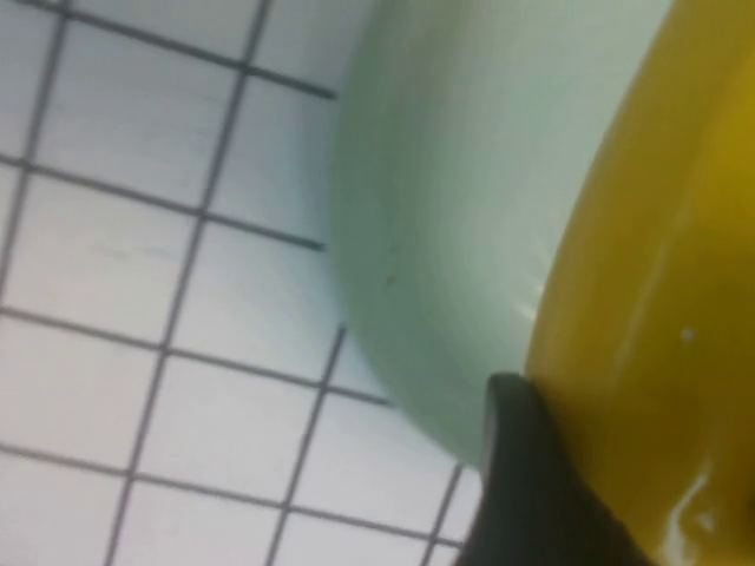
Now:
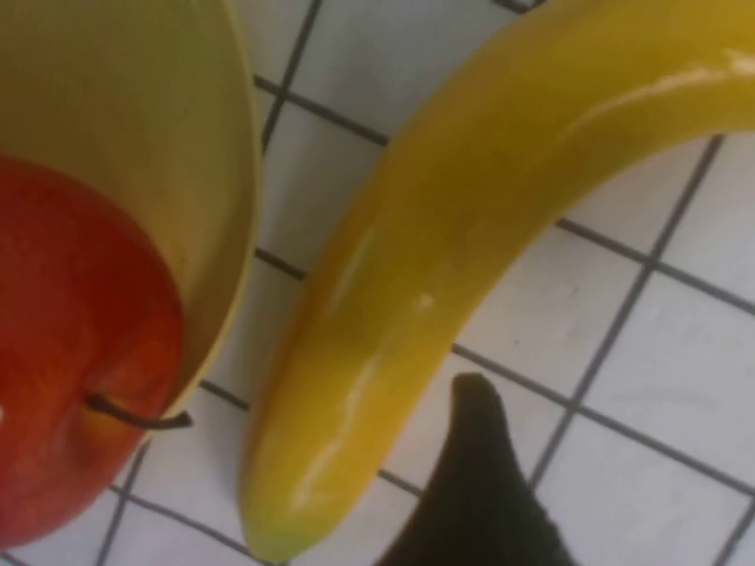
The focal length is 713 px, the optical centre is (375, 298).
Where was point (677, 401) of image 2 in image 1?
out of view
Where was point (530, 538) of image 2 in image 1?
on the gripper
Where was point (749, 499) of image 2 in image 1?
out of view
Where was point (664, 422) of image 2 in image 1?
out of view
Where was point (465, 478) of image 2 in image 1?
on the gripper
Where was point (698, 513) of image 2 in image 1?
out of view
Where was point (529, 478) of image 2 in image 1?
on the gripper
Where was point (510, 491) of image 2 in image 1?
on the gripper
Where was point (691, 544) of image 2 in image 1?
out of view
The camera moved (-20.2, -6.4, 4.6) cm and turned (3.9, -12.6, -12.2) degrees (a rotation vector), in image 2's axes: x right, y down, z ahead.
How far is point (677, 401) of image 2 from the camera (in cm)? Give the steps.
Same point in image 1: out of view, so can't triangulate
Estimated depth ≈ 18.0 cm
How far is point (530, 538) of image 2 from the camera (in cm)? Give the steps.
Same point in image 1: it moves with the camera, so can't triangulate
Estimated depth ≈ 7.2 cm
